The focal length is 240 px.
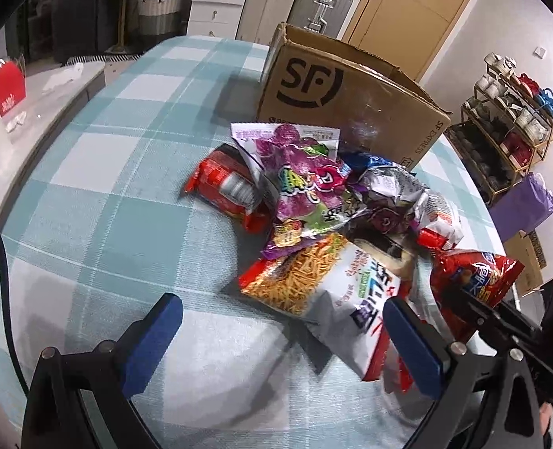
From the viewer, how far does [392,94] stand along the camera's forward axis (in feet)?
0.73

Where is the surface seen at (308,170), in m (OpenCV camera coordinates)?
(0.027, -0.047, 0.203)

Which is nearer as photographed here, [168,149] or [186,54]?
[168,149]

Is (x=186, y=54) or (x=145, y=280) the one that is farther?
(x=186, y=54)

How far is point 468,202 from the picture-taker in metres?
0.40

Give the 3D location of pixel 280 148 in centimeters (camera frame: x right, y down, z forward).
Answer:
(0.3, -6.0, 18.3)

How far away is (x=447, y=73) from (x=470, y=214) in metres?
2.94

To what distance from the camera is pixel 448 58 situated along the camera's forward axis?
187.2 centimetres

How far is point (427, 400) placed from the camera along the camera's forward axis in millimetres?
155

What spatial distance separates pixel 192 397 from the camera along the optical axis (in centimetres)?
12.6

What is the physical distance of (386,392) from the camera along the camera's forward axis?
0.16 meters

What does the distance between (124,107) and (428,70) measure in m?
3.42

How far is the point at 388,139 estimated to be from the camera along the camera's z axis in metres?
0.28

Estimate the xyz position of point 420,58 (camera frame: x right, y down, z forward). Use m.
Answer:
(1.748, -2.058, 2.022)

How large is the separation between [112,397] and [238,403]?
0.386 ft

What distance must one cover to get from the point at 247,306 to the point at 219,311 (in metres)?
0.02

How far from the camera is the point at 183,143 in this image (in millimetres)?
257

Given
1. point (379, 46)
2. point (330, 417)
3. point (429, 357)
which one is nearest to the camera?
point (429, 357)

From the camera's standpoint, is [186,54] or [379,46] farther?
[379,46]

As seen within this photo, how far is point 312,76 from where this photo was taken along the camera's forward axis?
0.22 meters

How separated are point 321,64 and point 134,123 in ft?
0.79

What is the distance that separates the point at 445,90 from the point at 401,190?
3.08m

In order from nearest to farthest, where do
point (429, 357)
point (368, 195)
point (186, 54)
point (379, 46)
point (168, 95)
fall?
point (429, 357)
point (368, 195)
point (168, 95)
point (186, 54)
point (379, 46)
